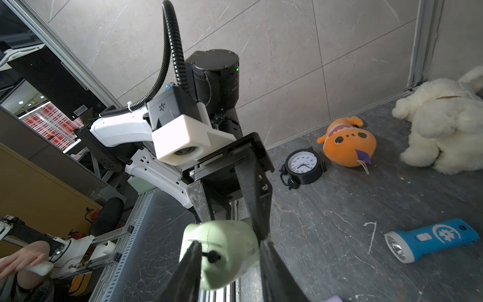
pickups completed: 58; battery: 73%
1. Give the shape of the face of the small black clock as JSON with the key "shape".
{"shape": "round"}
2. how much sideways and how much vertical for the gripper to target the point seen at 213,257
1.1 cm left, 0.4 cm down
3. Horizontally speaking, is the blue flashlight seen at 431,239 right of the tool tip? Write 1 for yes and 0 for no.
1
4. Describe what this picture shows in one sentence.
A robot arm with a black gripper holds a pale green object over a grey surface where a small black clock, an orange toy, a white plush toy and a blue flashlight lie.
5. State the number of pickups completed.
58 pickups
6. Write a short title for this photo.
Robot Gripper Among Toys
7. Robot self-check: advance 6 cm in gripper direction; still short of the blue flashlight seen at 431,239? Write 1 for yes and 0 for no.
1
